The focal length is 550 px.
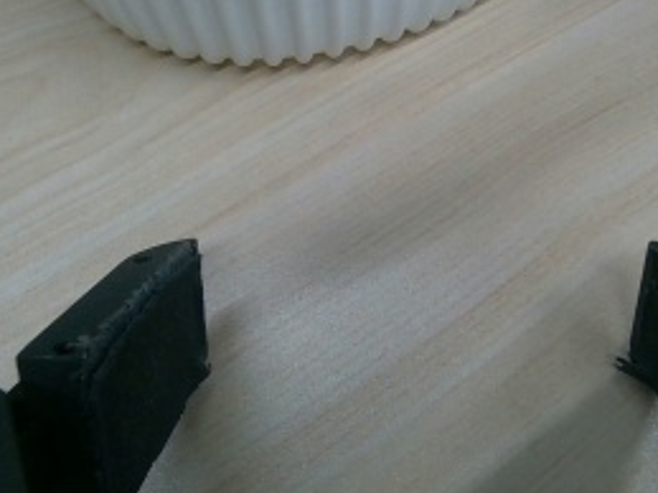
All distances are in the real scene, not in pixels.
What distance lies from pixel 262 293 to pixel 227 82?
0.197 ft

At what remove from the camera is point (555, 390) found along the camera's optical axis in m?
0.102

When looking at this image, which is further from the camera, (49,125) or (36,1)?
(36,1)

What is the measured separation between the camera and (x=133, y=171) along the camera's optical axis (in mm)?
133

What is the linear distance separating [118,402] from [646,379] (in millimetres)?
87

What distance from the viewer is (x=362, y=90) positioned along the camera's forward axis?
0.456 feet

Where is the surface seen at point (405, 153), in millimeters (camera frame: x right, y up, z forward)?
(18, 22, 129)

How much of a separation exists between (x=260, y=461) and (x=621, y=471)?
6.5 cm

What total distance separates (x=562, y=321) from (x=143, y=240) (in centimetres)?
9.0

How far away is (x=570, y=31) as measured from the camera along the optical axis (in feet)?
0.470

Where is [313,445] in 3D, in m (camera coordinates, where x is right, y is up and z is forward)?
(-0.003, -0.036, 0.102)

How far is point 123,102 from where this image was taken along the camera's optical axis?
14.3 centimetres

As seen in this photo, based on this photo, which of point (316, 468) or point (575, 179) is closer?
point (316, 468)

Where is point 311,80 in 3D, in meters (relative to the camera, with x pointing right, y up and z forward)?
(-0.004, 0.043, 0.142)

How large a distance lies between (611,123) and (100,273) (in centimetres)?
12.3

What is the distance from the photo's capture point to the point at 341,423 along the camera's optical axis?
103 mm

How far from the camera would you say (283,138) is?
13.4cm

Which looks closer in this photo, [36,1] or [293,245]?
[293,245]

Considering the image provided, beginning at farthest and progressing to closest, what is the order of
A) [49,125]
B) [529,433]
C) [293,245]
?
[49,125] → [293,245] → [529,433]

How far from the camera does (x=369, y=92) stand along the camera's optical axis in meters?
0.139

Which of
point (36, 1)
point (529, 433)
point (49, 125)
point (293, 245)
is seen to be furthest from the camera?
point (36, 1)

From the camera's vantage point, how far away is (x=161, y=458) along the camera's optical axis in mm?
102

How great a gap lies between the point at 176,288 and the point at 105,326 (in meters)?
0.016
